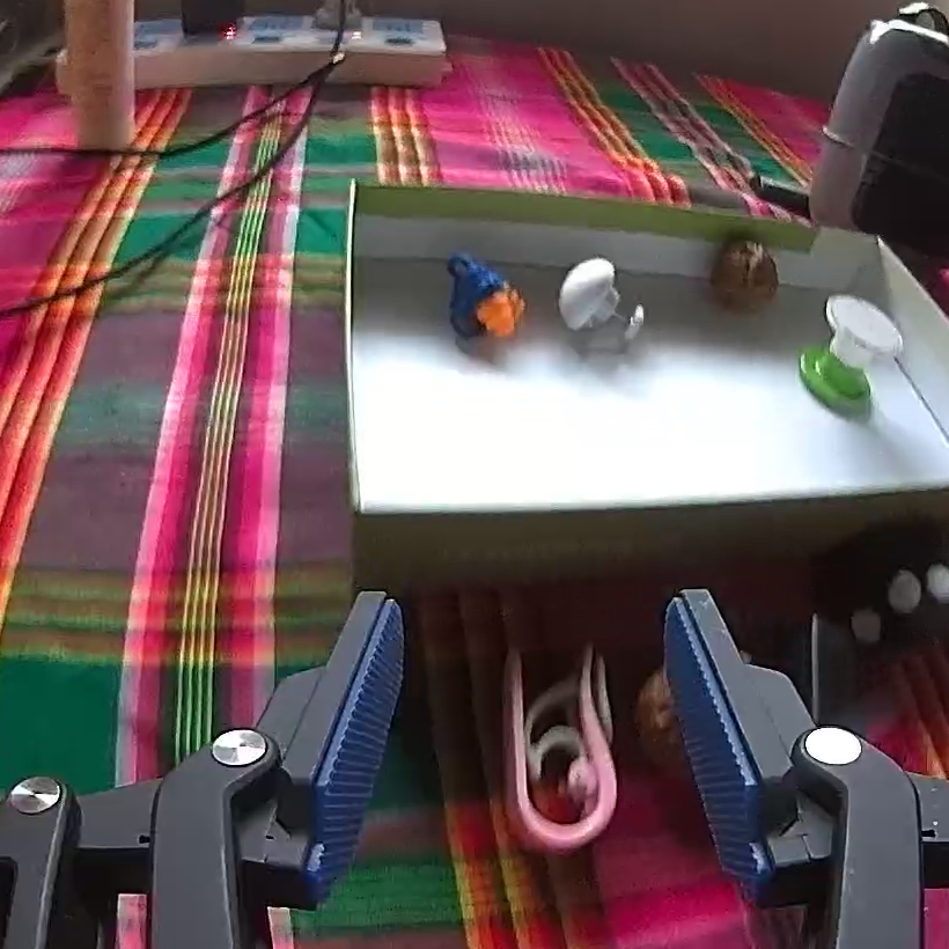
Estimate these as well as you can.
If this image were shown on a transparent display and viewed from its back, is the pink clip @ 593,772 to the left or right of the power strip?
=> left
Compared with the power strip, which side edge of the frame is the blue-orange toy closer to, right or left?
=> right
Pulling the plaid cloth @ 66,547 to centre it in the picture: is the trailing edge its left or right side?
=> left
